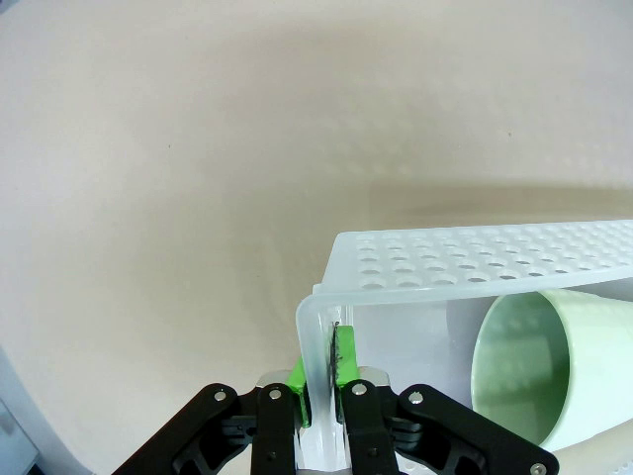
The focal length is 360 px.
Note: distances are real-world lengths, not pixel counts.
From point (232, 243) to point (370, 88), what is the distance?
11.2cm

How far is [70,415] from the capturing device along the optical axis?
325 mm

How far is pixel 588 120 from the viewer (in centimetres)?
14.3

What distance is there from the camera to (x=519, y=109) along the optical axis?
0.490 ft

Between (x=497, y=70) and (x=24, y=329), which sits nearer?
(x=497, y=70)

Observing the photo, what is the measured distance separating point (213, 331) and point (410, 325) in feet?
0.420

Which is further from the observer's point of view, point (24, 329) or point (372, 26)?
point (24, 329)

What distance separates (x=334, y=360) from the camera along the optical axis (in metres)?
0.121

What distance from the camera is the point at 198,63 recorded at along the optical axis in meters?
0.164

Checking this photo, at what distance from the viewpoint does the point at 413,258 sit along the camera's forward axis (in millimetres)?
125

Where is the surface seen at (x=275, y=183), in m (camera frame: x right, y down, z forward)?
(-0.021, -0.031, 0.184)

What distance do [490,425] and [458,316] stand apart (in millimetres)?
120

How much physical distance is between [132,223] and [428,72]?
0.629 feet

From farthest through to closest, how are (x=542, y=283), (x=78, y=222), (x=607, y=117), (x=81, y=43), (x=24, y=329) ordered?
(x=24, y=329) > (x=78, y=222) > (x=81, y=43) > (x=607, y=117) > (x=542, y=283)

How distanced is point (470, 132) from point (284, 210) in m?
0.104

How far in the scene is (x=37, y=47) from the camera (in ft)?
0.548

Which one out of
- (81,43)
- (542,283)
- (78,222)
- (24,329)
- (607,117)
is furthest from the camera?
(24,329)

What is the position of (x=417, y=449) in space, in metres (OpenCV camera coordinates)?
(0.030, 0.060, 0.089)

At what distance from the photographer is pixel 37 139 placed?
19.4cm

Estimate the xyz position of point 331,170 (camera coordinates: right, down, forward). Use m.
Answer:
(0.008, -0.036, 0.177)

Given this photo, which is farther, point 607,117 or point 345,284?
point 607,117

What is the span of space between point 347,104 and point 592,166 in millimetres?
139

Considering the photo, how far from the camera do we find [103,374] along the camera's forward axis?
0.907 ft
